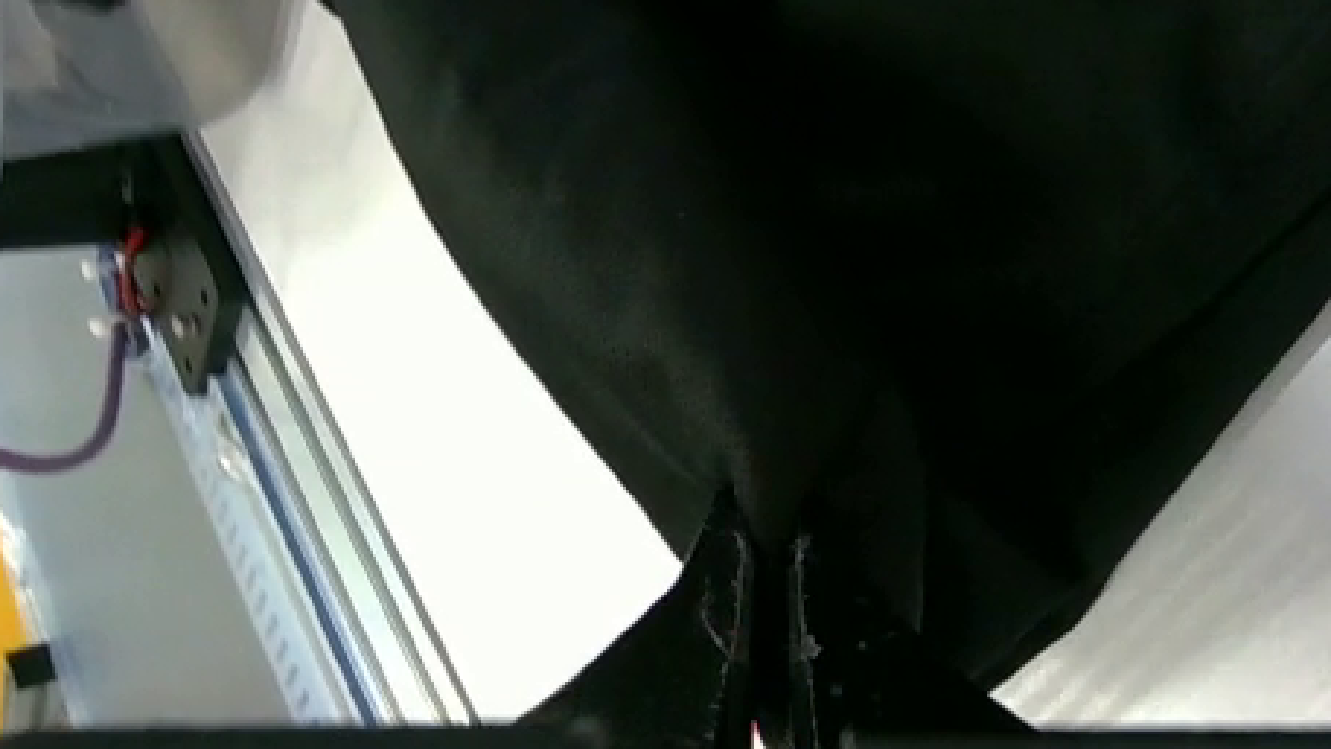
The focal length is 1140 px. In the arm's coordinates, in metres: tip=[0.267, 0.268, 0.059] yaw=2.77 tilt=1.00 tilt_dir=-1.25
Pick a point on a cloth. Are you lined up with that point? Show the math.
Cloth: pixel (907, 65)
Where the gripper would land if lowered vertically: (935, 469)
Gap right in the picture ≈ -0.015 m
Gap up in the picture ≈ 0.061 m
Picture right, in the arm's axes = (cos(yaw), sin(yaw)) = (cos(2.77), sin(2.77)) = (-0.932, 0.363)
Picture up, in the arm's axes = (-sin(yaw), cos(yaw)) = (-0.363, -0.932)
Move = gap right * picture right + gap up * picture up = -0.015 * (-0.932, 0.363) + 0.061 * (-0.363, -0.932) = (-0.008, -0.062) m
New position = tip + move = (0.267, 0.268) + (-0.008, -0.062) = (0.259, 0.206) m
Distance to move = sqrt((-0.008)^2 + (-0.062)^2) = 0.063 m
Lined up (within 0.02 m)? 0.063 >= 0.02, so no
